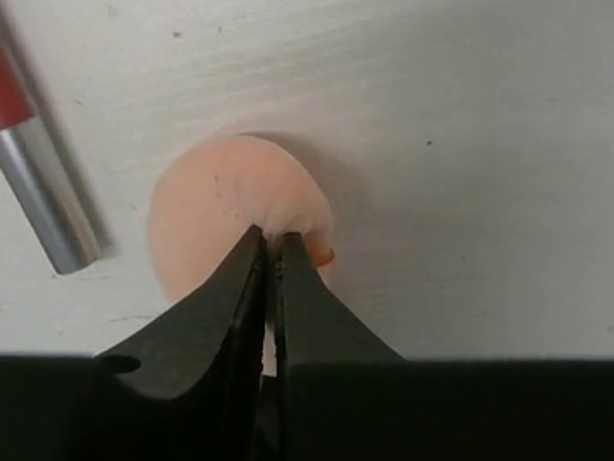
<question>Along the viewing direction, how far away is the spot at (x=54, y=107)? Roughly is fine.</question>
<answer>16 centimeters</answer>
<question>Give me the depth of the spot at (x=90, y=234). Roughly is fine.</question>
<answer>18 centimeters</answer>
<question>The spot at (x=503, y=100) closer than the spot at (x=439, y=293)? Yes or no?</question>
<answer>Yes</answer>
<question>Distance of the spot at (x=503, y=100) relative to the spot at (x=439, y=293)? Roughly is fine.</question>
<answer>5 centimeters</answer>
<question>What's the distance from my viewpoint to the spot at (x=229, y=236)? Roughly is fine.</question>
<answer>16 centimeters</answer>
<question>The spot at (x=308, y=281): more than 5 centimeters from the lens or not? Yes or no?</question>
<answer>Yes</answer>
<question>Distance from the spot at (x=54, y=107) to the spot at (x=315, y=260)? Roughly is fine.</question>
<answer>7 centimeters</answer>
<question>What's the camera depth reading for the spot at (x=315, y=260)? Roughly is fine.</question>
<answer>16 centimeters</answer>
